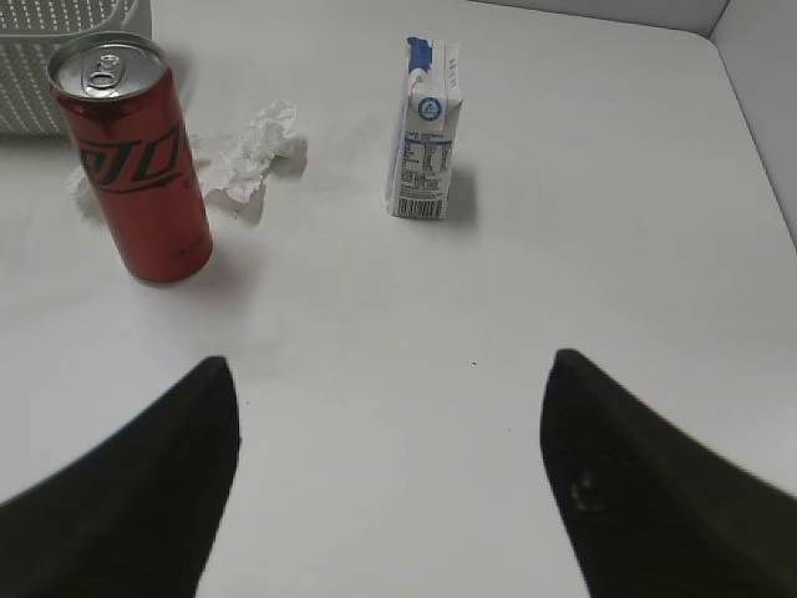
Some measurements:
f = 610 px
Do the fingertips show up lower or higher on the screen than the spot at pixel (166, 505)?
The fingertips are higher in the frame.

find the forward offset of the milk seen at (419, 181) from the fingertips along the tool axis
Looks like 29 cm.

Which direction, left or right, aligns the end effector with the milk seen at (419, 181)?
Easy: right.

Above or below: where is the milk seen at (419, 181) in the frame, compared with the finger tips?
The milk seen at (419, 181) appears above the finger tips in the frame.

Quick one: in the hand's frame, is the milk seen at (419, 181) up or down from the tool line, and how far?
The gripper should go 4 cm down.

